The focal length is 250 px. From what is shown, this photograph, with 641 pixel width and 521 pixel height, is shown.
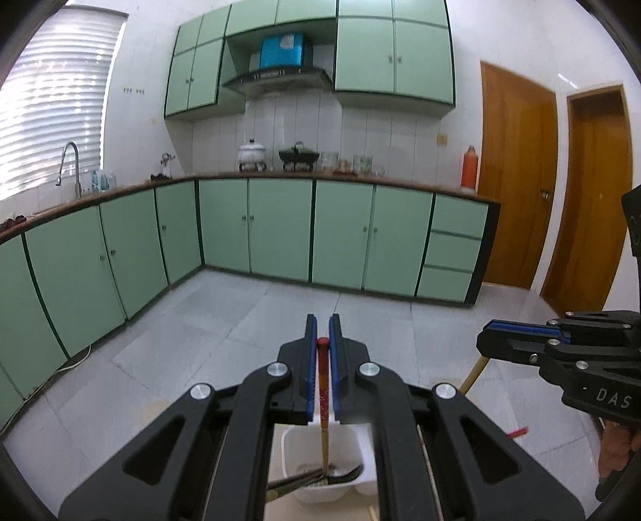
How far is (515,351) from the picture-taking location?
0.092 m

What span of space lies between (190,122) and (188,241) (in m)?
1.338

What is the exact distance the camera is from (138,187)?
1.111 m

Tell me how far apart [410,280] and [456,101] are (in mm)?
1516

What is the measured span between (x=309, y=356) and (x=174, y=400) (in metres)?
1.052

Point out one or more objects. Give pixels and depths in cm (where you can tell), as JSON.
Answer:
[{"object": "grey tiled floor", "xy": [224, 321], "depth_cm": 132.8}, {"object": "white plastic holder", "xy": [295, 449], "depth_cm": 18.9}, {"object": "red-topped chopstick", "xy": [323, 385]}]

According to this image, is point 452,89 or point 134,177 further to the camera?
point 134,177

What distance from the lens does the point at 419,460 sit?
0.040 metres

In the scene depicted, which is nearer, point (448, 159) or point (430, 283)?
point (430, 283)

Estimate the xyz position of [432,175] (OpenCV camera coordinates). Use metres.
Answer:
(0.893, -0.704, 1.753)

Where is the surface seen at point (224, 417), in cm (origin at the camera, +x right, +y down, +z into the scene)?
(-3.0, 4.8, 6.1)

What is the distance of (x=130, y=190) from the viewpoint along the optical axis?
3.451ft

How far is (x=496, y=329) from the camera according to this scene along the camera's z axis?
111 mm

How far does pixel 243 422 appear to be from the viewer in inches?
2.08

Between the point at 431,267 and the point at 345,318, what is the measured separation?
0.645m

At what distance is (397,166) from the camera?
1.800 meters

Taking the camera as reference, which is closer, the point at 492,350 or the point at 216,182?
the point at 492,350

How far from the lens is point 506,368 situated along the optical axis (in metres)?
0.971
